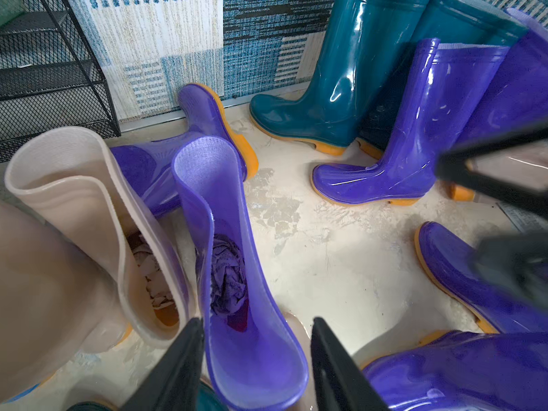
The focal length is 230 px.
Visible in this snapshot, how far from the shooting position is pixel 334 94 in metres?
0.44

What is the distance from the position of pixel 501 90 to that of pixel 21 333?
0.62 metres

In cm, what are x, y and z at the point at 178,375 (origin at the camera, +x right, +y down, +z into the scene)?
(-2.6, 4.4, 6.3)

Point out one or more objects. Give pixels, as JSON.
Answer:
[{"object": "tall purple boot", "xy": [222, 221]}]

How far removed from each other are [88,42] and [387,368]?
64.3 cm

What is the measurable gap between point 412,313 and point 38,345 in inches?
19.71

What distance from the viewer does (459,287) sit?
42.9 cm

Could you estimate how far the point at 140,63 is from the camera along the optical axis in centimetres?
41.0

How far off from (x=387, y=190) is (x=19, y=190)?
498 mm

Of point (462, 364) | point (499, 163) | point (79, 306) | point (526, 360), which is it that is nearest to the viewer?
point (499, 163)

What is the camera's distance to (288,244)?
0.43 metres

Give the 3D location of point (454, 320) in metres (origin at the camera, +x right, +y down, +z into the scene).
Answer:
(0.322, 0.192, 0.441)

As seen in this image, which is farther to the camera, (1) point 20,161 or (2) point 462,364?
(2) point 462,364

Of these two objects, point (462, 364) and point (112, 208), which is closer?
point (112, 208)

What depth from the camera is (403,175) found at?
447 mm

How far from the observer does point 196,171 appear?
0.17m

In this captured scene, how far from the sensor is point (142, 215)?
13.9 cm

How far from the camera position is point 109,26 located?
0.35 m
